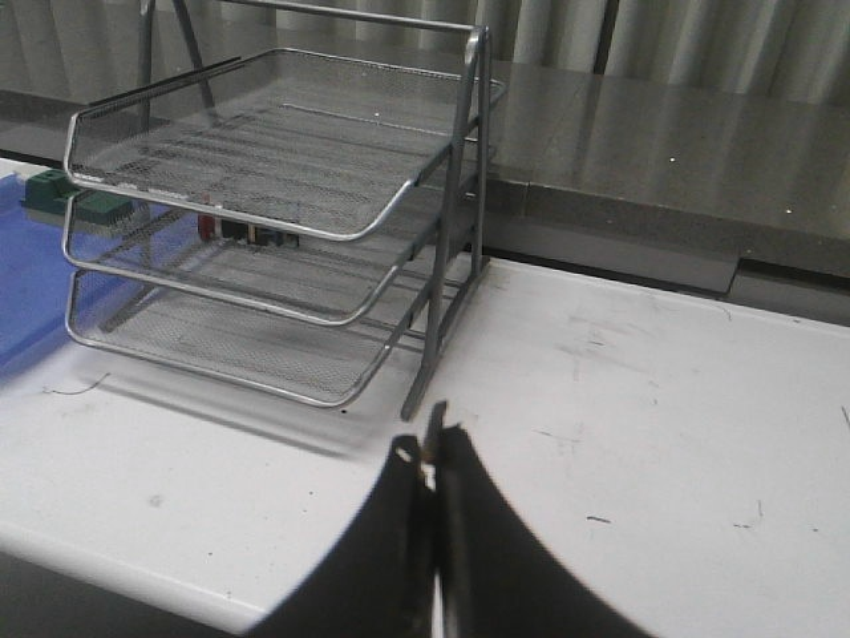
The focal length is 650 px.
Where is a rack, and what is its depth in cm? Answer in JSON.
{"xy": [294, 225], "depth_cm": 42.6}
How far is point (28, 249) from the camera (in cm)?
68.3
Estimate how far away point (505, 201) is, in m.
0.711
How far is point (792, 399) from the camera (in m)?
0.567
